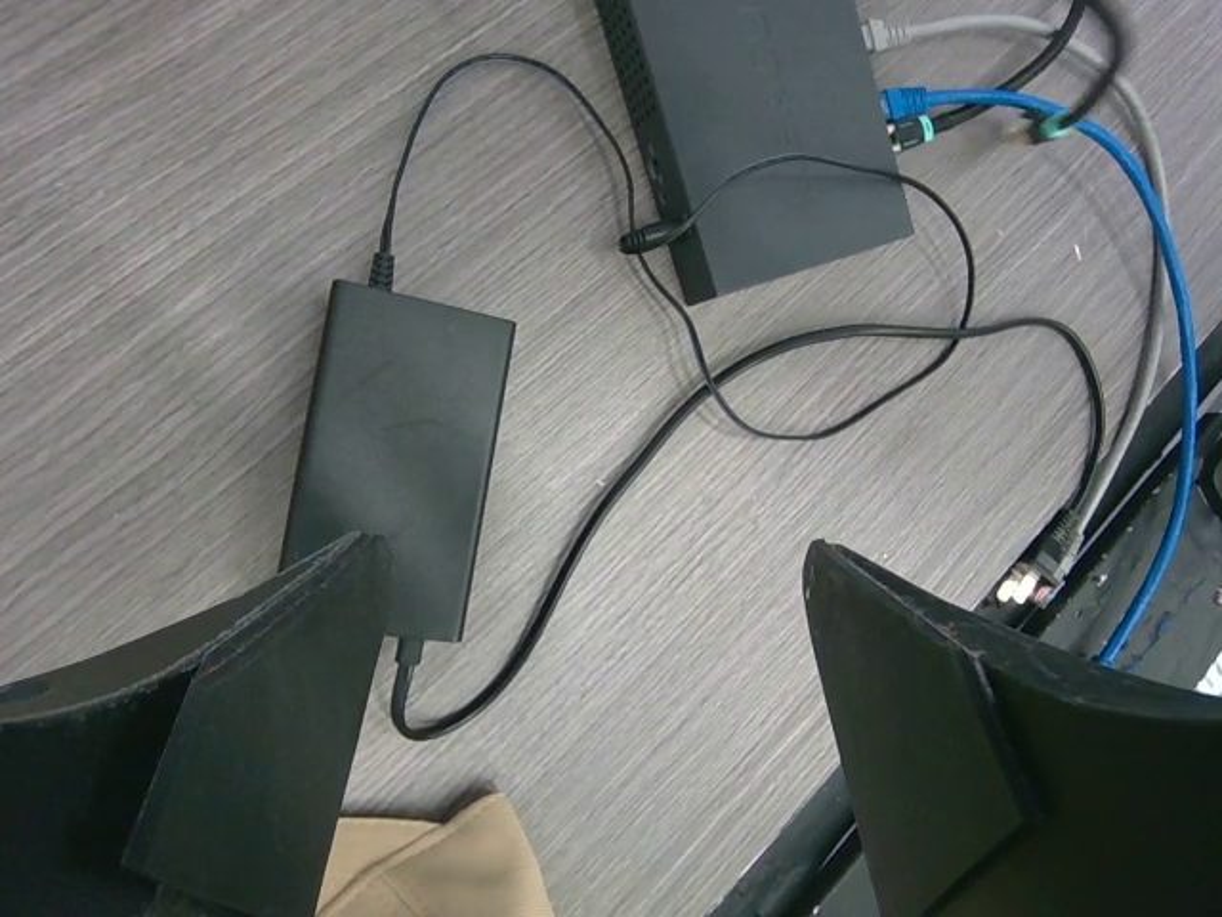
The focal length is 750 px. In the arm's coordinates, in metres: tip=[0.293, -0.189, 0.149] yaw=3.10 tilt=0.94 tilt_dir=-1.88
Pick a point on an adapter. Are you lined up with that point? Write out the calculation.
Adapter: pixel (413, 371)
Spot straight below the gripper: (493, 523)
Error right in the image ≈ -0.026 m
Error up in the image ≈ 0.047 m
Image right, in the arm's axes = (cos(yaw), sin(yaw)) = (cos(3.10), sin(3.10)) = (-0.999, 0.042)
Image up, in the arm's axes = (-sin(yaw), cos(yaw)) = (-0.042, -0.999)
Move = error right · image right + error up · image up = -0.026 · (-0.999, 0.042) + 0.047 · (-0.042, -0.999) = (0.024, -0.048) m
Target = tip + move = (0.293, -0.189) + (0.024, -0.048) = (0.317, -0.237) m
Length of the move = √(0.024² + (-0.048)²) = 0.054 m
Lined up (within 0.02 m)? 0.054 ≥ 0.02, so no
